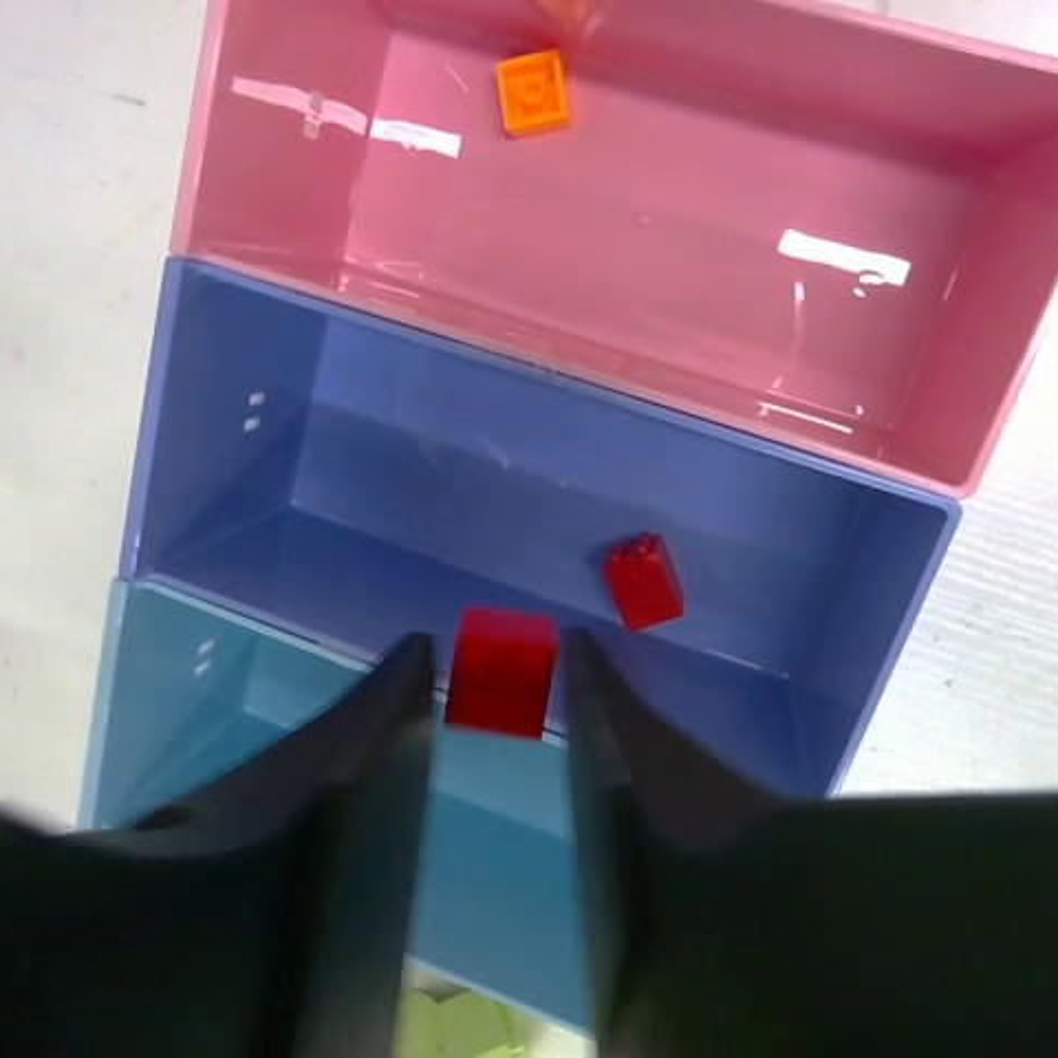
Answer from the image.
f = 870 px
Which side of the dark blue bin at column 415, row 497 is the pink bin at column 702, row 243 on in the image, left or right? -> right
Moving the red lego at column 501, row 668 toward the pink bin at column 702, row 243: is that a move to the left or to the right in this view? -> right
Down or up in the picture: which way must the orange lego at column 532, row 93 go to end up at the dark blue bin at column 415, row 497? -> down
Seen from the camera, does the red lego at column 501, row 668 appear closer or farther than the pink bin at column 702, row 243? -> closer
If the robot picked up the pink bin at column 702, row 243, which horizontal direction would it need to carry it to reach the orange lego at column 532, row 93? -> left
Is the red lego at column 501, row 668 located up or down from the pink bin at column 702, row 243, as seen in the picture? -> down
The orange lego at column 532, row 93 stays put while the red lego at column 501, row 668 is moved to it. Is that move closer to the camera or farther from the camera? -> farther
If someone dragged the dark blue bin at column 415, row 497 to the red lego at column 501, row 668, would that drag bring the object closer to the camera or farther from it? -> closer
